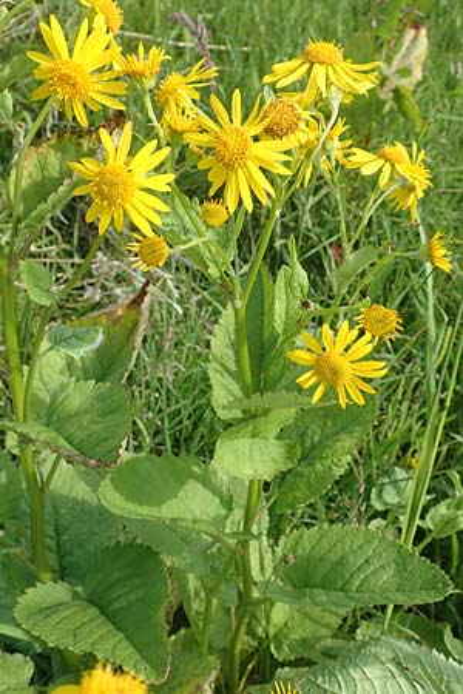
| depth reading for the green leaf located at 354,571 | 62.4 cm |
